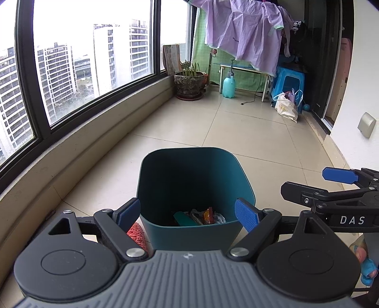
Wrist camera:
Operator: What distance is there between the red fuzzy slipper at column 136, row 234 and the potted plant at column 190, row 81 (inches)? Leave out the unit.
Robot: 53.3
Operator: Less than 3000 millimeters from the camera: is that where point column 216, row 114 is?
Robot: yes
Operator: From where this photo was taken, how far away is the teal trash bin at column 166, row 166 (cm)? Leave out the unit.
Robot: 45.8
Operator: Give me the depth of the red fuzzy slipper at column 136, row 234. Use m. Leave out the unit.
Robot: 0.451
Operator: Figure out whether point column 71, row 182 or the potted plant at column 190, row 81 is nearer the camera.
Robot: point column 71, row 182
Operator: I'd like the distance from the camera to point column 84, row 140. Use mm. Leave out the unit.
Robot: 717
